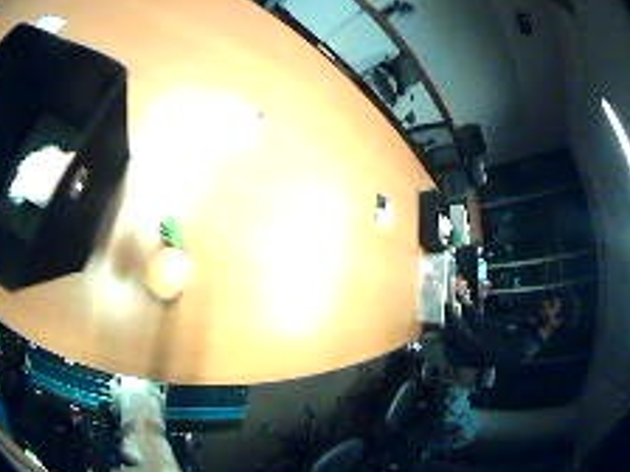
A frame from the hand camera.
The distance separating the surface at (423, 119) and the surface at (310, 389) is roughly 3.63 m.
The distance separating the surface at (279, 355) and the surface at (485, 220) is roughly 4.80 m.
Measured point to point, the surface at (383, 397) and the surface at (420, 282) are 1.66 m apart.
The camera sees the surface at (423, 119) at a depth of 2.72 m.
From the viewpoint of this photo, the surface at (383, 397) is 1.97 m away.
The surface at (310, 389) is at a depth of 1.53 m.
